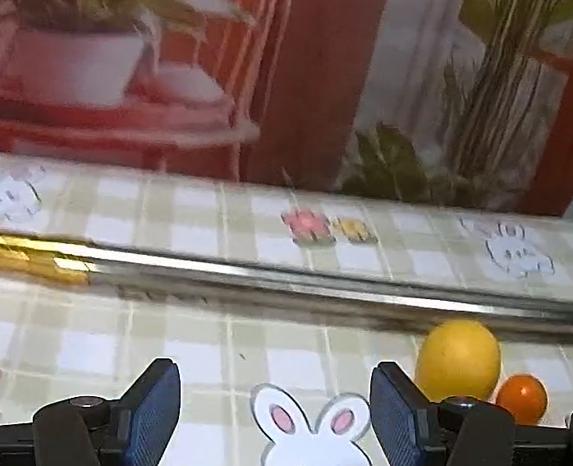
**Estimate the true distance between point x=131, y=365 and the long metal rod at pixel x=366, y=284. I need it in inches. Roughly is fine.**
Approximately 7in

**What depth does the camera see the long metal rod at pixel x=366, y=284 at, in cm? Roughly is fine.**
Approximately 42cm

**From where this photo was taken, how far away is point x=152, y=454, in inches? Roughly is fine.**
Approximately 4in

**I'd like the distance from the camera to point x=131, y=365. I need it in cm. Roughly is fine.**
Approximately 36cm

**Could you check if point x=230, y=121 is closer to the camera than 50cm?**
No

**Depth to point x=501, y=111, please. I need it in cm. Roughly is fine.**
Approximately 75cm

